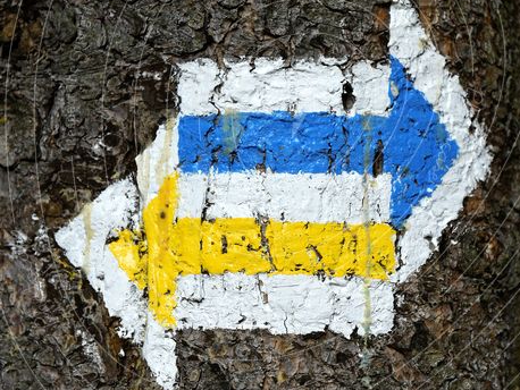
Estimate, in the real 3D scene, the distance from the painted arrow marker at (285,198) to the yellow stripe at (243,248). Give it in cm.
3.4 centimeters
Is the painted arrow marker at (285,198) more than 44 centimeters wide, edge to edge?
nope
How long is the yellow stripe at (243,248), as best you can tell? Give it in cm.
14.4 centimeters
